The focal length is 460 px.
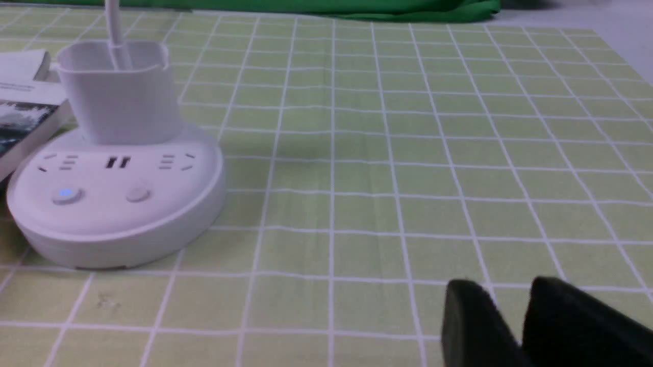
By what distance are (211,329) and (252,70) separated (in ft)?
1.052

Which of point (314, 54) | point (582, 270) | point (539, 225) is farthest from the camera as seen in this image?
point (314, 54)

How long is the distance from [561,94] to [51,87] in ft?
1.592

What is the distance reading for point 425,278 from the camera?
0.295 meters

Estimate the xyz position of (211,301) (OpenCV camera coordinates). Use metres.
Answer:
(-0.073, 0.065, 0.273)

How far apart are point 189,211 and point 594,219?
0.954ft

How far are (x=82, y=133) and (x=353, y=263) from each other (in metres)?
0.219

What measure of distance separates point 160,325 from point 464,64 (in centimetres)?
43.5

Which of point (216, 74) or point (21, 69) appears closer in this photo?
point (21, 69)

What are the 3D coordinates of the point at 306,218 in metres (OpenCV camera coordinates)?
(-0.021, 0.019, 0.330)

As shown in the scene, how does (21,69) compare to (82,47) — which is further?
(21,69)

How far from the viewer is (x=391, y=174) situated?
37.5 cm

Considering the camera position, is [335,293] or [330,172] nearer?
[335,293]

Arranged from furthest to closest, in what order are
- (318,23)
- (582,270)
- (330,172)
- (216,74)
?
(318,23) → (216,74) → (330,172) → (582,270)

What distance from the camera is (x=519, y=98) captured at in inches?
19.06

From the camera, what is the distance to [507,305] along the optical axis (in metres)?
0.283

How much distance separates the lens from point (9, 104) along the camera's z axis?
1.150 ft

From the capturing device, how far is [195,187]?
0.995ft

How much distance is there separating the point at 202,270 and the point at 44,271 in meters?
0.095

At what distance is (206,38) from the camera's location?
21.96 inches

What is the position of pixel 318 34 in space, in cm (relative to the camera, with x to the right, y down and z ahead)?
(-2.2, -20.0, 58.7)

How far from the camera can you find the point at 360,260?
303 millimetres

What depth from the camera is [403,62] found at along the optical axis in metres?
0.536
